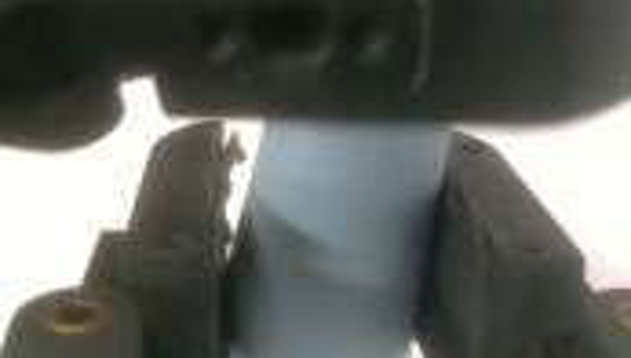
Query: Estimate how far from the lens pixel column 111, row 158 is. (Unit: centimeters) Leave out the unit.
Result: 31.3
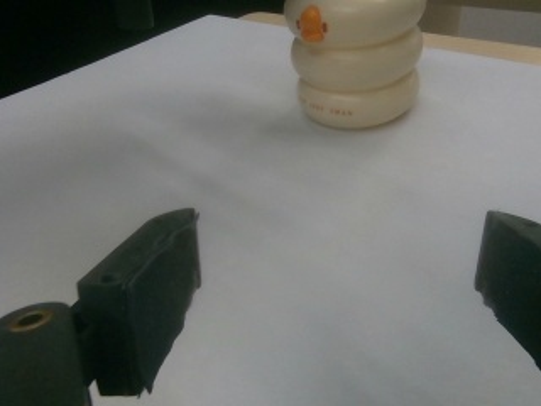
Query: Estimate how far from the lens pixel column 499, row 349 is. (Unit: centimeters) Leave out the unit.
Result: 15.1
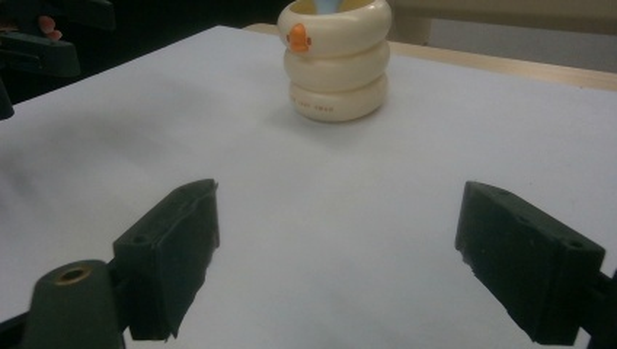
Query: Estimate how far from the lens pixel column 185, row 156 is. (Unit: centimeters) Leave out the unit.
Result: 30.4
